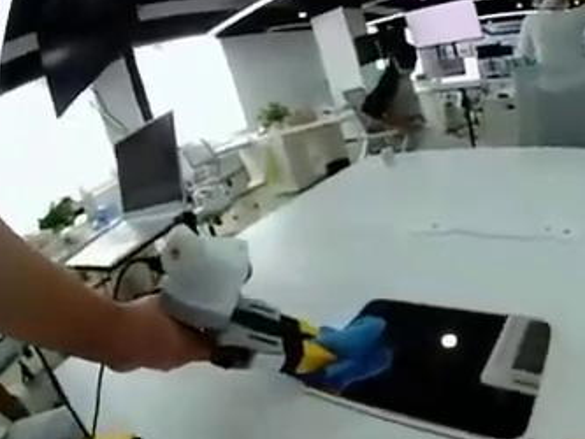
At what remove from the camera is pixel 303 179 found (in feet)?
13.659

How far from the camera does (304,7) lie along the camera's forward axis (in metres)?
5.415

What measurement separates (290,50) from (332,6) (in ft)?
3.519

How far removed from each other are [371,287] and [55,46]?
112.4 cm

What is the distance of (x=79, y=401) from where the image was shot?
1.466 feet

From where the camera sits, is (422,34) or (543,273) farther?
(422,34)

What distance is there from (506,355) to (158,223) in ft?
2.563

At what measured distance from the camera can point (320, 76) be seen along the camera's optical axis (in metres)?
6.460

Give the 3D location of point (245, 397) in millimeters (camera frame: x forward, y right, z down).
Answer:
(365, -55, 190)

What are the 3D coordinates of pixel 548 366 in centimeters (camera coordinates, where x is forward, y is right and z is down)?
(25.9, 23.4, 12.7)

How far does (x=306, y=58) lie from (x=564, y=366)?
6.723 metres

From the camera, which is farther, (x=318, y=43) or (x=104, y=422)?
(x=318, y=43)

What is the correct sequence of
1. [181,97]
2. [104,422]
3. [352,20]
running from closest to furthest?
1. [104,422]
2. [181,97]
3. [352,20]

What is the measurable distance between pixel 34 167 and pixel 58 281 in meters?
4.298

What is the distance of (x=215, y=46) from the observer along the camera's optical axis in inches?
203.21

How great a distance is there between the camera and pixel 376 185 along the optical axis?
3.151 feet

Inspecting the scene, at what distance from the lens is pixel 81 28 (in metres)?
0.757

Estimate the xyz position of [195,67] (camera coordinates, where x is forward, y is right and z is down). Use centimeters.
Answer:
(497.3, -143.0, -224.5)

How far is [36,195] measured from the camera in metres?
3.456

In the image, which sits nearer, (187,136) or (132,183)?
(132,183)

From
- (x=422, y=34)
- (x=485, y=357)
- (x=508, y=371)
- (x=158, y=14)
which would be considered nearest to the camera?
(x=508, y=371)

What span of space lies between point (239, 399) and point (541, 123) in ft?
3.802

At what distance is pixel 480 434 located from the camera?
22.4 cm
